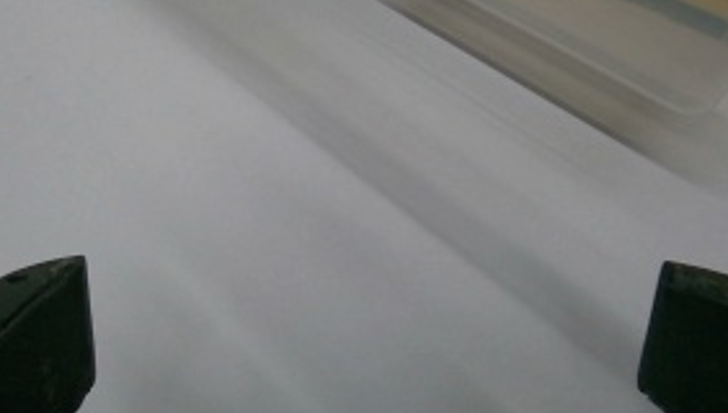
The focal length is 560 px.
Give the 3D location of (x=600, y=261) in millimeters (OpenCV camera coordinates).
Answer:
(59, 14, 146)

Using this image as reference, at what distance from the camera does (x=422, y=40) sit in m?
0.19

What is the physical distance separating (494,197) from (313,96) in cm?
6.2

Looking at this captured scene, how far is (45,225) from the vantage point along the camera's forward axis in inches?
5.52

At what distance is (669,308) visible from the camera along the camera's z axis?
8.4 centimetres

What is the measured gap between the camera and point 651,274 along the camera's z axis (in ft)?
0.47

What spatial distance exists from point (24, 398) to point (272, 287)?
2.88 inches

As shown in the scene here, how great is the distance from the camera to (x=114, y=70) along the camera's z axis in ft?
0.58

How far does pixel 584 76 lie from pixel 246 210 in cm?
11.7

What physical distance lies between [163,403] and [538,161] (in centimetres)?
11.8

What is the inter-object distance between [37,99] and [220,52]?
0.06 metres

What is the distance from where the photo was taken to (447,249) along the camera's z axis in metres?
0.14

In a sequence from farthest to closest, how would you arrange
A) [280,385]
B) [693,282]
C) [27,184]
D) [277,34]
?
[277,34] → [27,184] → [280,385] → [693,282]

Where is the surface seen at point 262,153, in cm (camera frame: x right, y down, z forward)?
(-2.9, -1.5, 15.9)

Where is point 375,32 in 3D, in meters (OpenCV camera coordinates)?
(0.003, -0.059, 0.195)

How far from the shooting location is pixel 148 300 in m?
0.13

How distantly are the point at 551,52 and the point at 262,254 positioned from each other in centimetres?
12.0

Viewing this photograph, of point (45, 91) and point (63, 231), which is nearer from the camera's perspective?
point (63, 231)

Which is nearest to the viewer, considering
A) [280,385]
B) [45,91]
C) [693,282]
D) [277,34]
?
[693,282]

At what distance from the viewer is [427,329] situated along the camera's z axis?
0.13 metres

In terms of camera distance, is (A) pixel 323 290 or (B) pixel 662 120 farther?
(B) pixel 662 120

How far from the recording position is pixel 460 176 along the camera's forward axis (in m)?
0.16

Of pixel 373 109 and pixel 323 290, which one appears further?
pixel 373 109
